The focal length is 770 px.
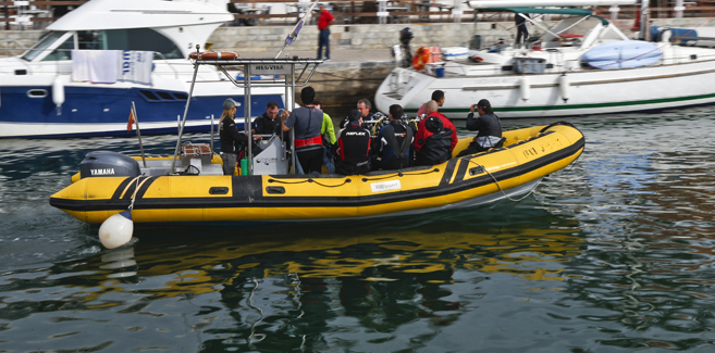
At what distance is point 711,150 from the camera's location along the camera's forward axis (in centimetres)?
1295

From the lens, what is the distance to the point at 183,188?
861 centimetres

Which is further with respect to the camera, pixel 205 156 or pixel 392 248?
pixel 205 156

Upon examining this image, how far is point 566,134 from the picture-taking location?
10.0 metres

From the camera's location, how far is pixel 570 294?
22.8 feet

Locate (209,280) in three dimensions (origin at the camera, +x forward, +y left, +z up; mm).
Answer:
(7481, 1437, -1014)

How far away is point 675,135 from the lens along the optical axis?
14.6 meters

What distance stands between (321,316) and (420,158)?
3.47m

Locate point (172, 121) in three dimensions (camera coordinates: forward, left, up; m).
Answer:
(15.63, 3.76, 1.13)

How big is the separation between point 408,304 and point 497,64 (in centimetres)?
1075

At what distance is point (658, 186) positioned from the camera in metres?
10.6

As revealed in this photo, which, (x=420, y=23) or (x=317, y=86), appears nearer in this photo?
(x=317, y=86)

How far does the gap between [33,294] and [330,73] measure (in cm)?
1222

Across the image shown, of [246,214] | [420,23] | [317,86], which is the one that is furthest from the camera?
[420,23]

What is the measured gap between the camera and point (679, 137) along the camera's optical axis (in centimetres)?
1433

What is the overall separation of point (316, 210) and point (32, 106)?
27.9 ft

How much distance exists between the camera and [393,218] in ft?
30.4

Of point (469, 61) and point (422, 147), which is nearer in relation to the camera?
point (422, 147)

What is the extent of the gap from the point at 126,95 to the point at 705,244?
1103cm

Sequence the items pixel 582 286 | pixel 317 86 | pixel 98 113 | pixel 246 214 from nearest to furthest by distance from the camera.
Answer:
pixel 582 286 < pixel 246 214 < pixel 98 113 < pixel 317 86

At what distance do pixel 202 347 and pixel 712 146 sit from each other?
1056 cm

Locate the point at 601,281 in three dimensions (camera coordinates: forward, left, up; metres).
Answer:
(7.24, -2.31, -1.00)

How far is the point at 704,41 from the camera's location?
62.0 ft
